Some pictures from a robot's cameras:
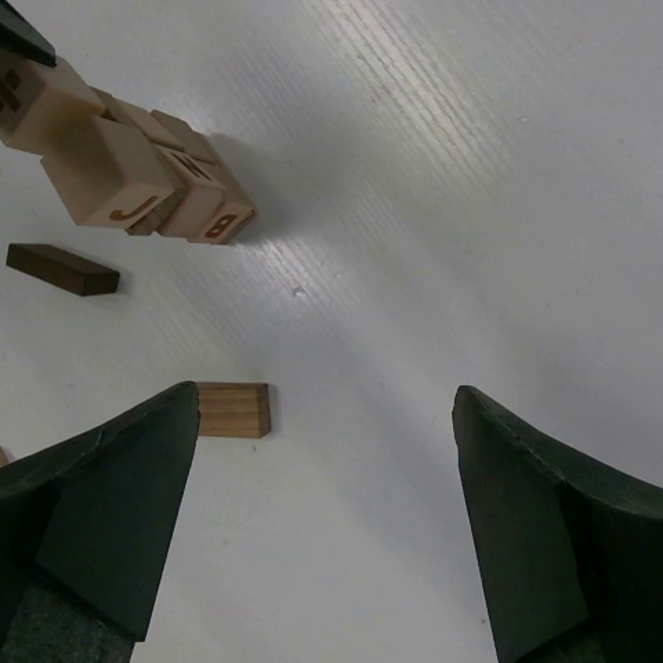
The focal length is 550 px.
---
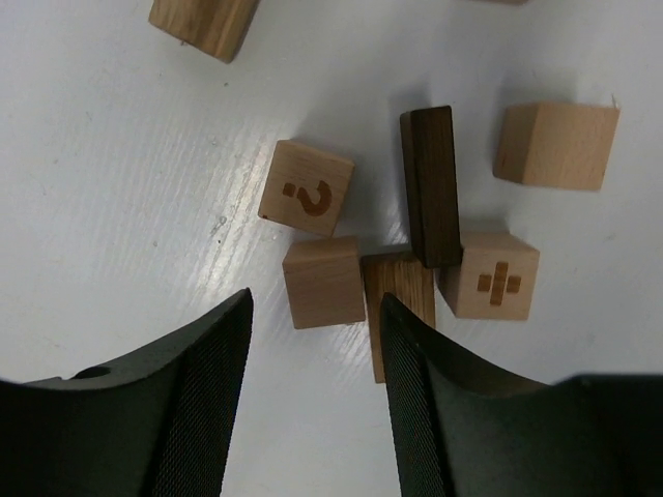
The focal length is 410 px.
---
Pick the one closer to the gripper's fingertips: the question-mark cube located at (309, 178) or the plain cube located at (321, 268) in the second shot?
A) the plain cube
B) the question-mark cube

A) the plain cube

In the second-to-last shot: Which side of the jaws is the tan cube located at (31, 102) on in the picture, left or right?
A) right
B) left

B) left

